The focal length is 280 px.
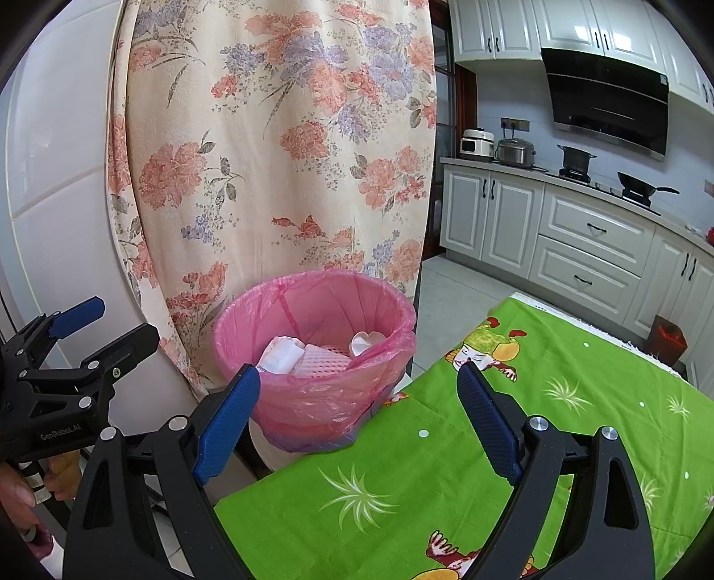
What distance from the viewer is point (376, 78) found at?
43.7 centimetres

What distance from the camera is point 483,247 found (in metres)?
1.763

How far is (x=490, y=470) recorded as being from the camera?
0.206m

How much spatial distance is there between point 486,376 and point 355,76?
55.8cm

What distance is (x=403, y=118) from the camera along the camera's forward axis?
0.516m

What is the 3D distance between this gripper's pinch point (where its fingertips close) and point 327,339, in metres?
0.348

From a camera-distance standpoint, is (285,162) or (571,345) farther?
(285,162)

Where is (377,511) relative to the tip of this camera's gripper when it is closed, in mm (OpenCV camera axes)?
(15, 155, 59)

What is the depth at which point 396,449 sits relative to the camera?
0.244 meters

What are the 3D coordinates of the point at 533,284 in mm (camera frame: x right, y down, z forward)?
(1149, -65, 1545)

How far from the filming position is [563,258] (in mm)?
1294

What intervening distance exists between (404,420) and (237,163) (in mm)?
435

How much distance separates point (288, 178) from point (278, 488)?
1.453 feet

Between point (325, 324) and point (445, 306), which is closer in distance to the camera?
point (325, 324)

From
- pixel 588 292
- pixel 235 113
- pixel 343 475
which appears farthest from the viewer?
pixel 588 292

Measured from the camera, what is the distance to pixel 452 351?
1.196 feet

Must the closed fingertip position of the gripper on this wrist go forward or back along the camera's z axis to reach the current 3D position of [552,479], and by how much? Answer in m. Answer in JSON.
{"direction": "back", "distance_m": 0.085}

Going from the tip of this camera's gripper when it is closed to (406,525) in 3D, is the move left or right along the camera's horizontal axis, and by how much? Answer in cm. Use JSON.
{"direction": "right", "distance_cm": 4.0}

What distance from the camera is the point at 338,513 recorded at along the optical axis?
18.8cm

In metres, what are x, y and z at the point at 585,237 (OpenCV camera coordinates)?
(1.283, -0.324, 1.139)

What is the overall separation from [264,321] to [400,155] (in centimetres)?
45.0

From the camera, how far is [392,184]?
572mm

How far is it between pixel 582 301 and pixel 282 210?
5.580ft

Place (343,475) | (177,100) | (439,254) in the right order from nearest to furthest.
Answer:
(343,475) < (177,100) < (439,254)

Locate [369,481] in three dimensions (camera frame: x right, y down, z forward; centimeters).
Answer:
(1.0, 17.5, 21.5)

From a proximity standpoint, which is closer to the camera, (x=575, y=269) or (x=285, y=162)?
(x=285, y=162)

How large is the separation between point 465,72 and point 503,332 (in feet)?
7.774
